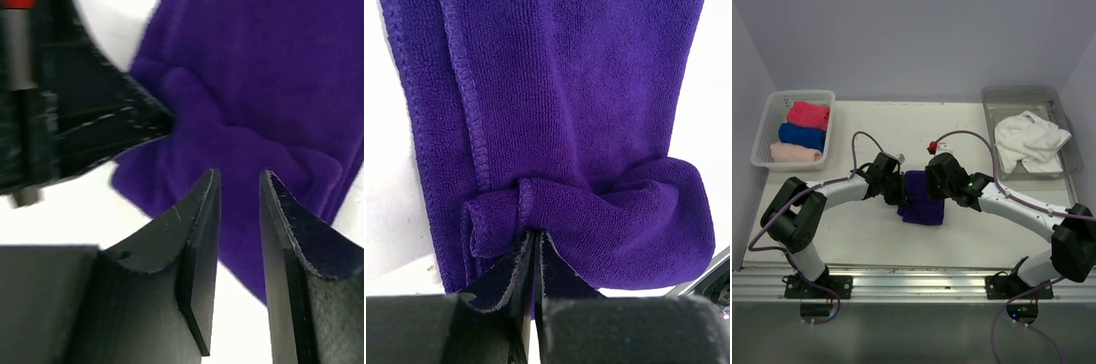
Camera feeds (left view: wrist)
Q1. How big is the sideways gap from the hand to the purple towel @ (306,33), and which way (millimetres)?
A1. right by 39 mm

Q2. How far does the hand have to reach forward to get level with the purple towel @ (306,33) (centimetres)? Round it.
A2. 11 cm

